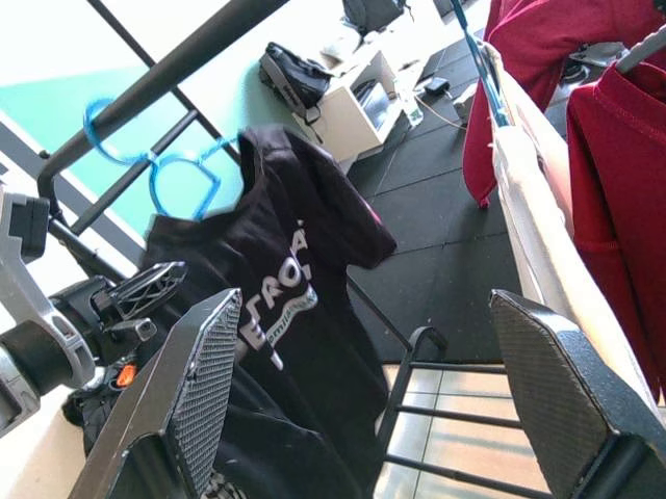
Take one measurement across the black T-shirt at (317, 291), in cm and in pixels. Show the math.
True size ≈ 29.6 cm
Edges: (247, 370), (380, 221)
Size in pixels = √((380 − 247)² + (370 − 221)²) = 200 px
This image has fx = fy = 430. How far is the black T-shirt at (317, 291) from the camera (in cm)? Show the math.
Distance from the camera = focal length × true size / size in pixels = 430 × 29.6 / 200 = 63.6 cm
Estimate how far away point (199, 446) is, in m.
0.076
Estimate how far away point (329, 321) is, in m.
0.659
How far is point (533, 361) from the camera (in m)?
0.087
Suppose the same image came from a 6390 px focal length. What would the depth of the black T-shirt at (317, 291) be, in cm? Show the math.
Distance from the camera = focal length × true size / size in pixels = 6390 × 29.6 / 200 = 945.7 cm
